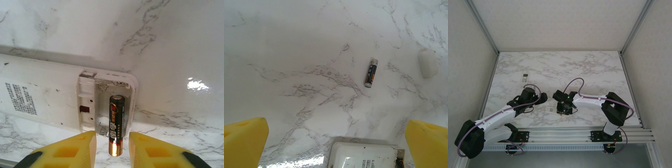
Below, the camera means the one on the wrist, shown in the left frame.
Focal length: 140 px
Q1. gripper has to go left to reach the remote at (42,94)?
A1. Yes.

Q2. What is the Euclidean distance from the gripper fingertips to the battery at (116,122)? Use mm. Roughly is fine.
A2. 12 mm.

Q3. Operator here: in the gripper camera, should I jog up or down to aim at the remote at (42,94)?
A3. Up.

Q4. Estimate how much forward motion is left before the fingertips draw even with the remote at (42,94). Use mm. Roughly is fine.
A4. 12 mm.

